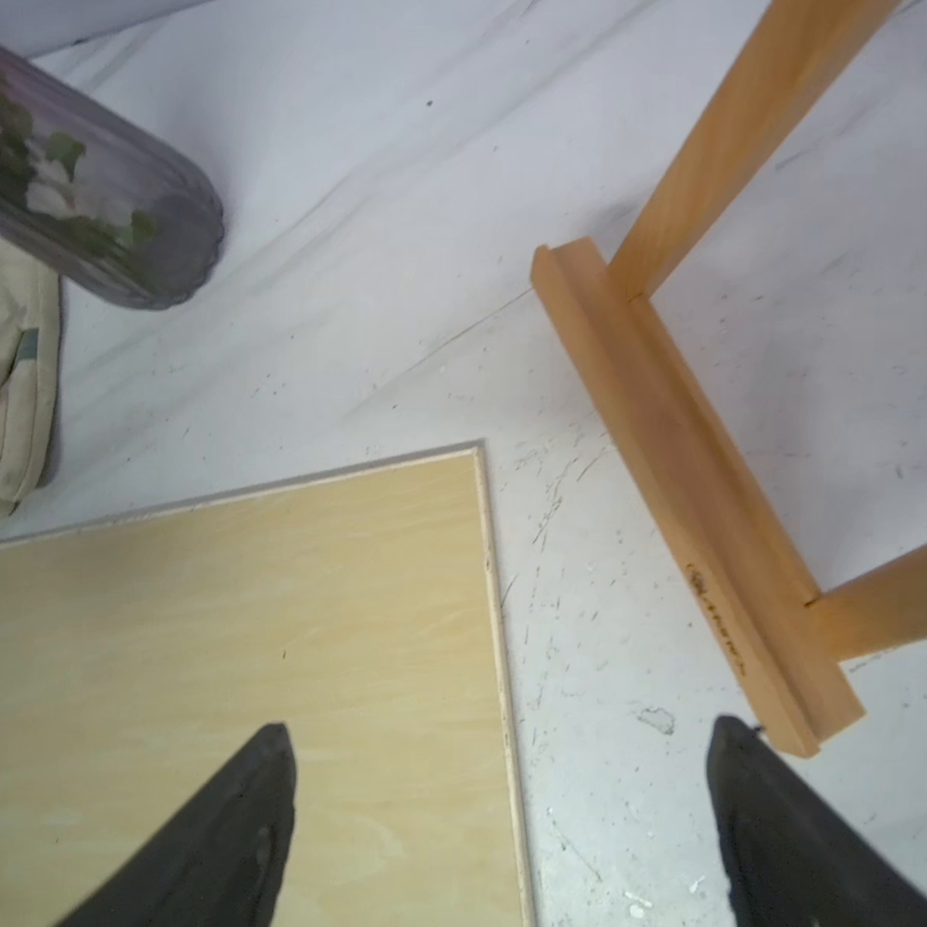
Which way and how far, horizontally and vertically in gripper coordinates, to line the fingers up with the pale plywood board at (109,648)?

left 24.4 cm; down 16.1 cm

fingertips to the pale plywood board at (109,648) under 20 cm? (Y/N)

N

